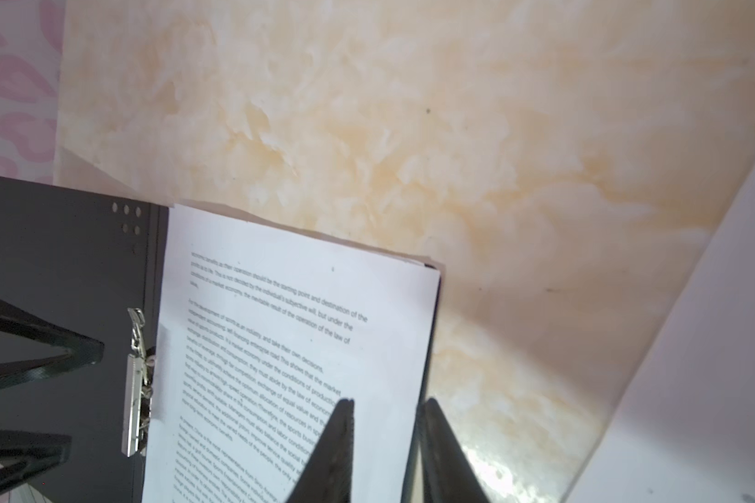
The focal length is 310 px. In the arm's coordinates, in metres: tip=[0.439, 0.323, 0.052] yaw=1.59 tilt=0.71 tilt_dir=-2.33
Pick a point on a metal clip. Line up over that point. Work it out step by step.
Metal clip: at (137, 393)
Going straight down, the gripper lands at: (434, 367)
Gap right in the picture ≈ -0.217 m
Gap up in the picture ≈ -0.052 m
Picture right, in the arm's axes = (cos(yaw), sin(yaw)) = (cos(1.59), sin(1.59)) = (-0.019, 1.000)
Picture up, in the arm's axes = (-sin(yaw), cos(yaw)) = (-1.000, -0.019)
Move = gap right * picture right + gap up * picture up = -0.217 * (-0.019, 1.000) + (-0.052) * (-1.000, -0.019) = (0.056, -0.216) m
Goal = tip + move = (0.439, 0.323) + (0.056, -0.216) = (0.495, 0.107) m
Length of the move = sqrt(0.056^2 + (-0.216)^2) = 0.223 m
Lined up before the move (within 0.02 m)? 0.223 >= 0.02, so no
